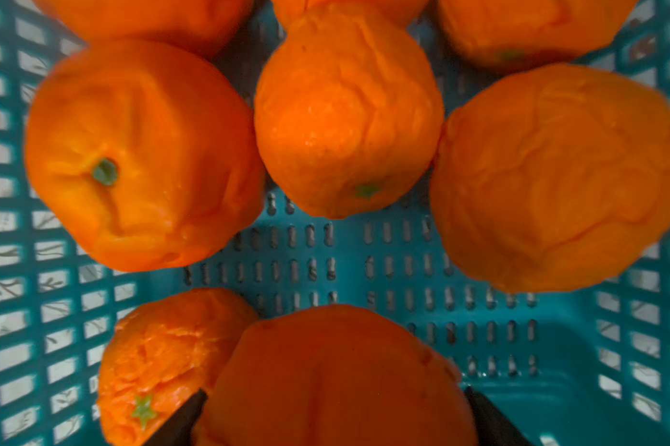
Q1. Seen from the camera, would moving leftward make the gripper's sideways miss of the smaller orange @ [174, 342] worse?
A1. no

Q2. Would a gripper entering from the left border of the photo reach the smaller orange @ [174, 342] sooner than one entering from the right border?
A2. yes

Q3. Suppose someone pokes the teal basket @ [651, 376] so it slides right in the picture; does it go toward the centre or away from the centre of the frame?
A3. away from the centre

